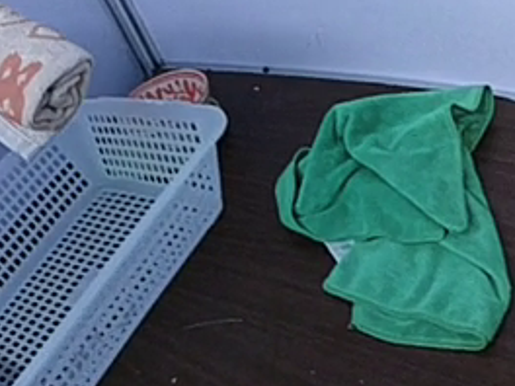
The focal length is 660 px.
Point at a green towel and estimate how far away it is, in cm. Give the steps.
Position in the image: (387, 180)
Opposite edges: (305, 234), (491, 217)
Size in the image = sqrt((491 - 305)^2 + (234 - 217)^2) = 187 px
True size: about 16.5 cm
Distance = focal length * true size / size in the image = 660 * 16.5 / 187 = 58.2 cm
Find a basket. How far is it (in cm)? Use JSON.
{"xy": [24, 297], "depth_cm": 68.4}
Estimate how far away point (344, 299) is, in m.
0.543
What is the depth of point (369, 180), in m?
0.581
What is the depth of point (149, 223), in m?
0.540
